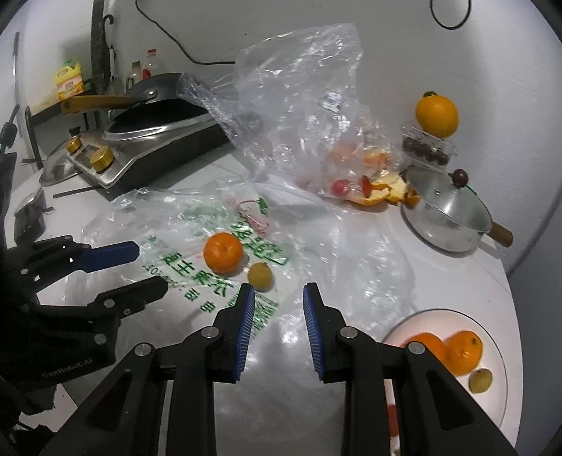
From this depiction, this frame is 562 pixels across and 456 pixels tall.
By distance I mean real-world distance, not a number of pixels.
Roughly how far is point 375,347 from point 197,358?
62mm

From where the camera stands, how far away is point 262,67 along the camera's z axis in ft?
0.798

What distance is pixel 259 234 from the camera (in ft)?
0.886

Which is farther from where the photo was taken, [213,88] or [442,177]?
[213,88]

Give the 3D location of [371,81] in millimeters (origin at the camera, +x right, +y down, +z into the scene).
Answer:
(218, -352, 431)

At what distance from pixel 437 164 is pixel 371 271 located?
0.359 metres

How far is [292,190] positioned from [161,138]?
236mm

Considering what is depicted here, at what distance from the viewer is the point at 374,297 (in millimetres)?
162

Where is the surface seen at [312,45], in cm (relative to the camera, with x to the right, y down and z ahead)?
(4.4, -24.6, 22.9)

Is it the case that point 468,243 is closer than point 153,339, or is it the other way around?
point 153,339

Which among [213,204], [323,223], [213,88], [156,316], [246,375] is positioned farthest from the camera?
[213,88]

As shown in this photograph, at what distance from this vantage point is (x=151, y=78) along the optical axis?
15.37 inches

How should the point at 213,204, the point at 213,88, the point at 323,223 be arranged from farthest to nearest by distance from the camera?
the point at 213,88
the point at 213,204
the point at 323,223

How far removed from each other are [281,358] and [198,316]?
84 millimetres

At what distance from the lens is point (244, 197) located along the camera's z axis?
10.68 inches

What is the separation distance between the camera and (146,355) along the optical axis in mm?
60

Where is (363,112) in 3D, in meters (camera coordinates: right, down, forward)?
(0.156, -0.217, 0.367)

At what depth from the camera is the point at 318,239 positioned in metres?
0.220

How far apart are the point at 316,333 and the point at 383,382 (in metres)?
0.035

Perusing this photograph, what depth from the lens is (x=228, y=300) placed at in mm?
204

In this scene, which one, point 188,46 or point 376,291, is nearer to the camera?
point 376,291

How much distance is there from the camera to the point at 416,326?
162 millimetres

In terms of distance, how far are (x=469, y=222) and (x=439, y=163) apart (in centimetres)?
15.5
